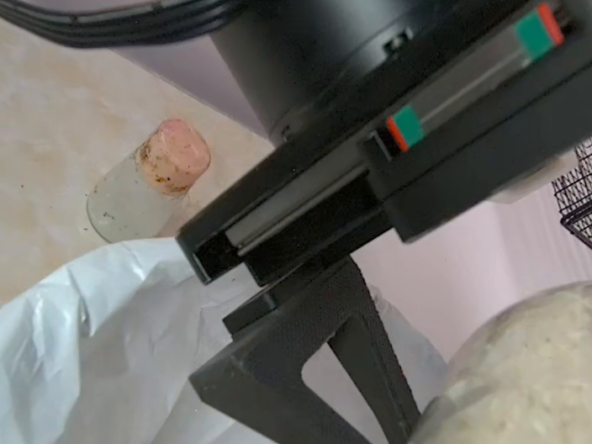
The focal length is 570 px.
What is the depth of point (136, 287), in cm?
14.7
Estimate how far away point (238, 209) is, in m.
0.11
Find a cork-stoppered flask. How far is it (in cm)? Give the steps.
Location: (150, 185)
Opposite edges: (100, 237), (201, 136)
Apparent span = √((201 - 100)² + (237 - 136)²) = 143 px
True span ≈ 12.4 cm
Distance from the camera = focal length · true span / apparent span = 570 · 12.4 / 143 = 49.4 cm
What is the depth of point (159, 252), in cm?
15.8
